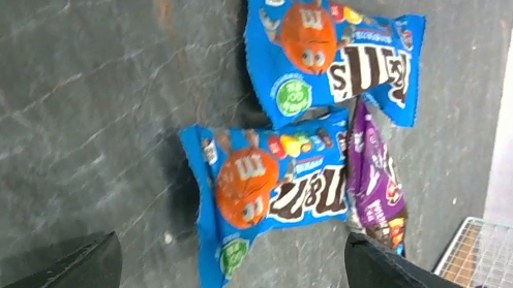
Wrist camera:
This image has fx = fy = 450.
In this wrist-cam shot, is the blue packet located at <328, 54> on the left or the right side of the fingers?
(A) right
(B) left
A
